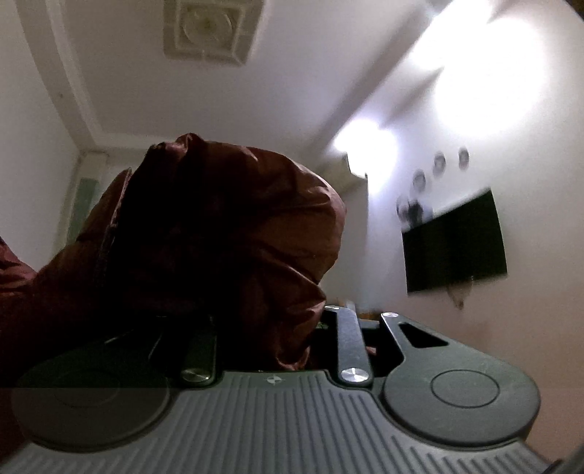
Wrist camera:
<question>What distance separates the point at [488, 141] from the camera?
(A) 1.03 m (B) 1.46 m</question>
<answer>(A)</answer>
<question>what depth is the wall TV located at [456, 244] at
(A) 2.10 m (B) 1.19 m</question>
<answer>(B)</answer>
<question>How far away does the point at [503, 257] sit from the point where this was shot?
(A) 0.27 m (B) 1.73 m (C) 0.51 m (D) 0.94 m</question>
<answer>(D)</answer>
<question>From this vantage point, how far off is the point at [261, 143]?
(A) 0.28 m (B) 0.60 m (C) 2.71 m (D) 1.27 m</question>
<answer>(C)</answer>
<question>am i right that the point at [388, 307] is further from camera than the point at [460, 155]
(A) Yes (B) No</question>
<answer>(A)</answer>
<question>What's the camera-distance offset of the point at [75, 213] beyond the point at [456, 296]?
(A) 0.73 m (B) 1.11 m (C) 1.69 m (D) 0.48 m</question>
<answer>(B)</answer>
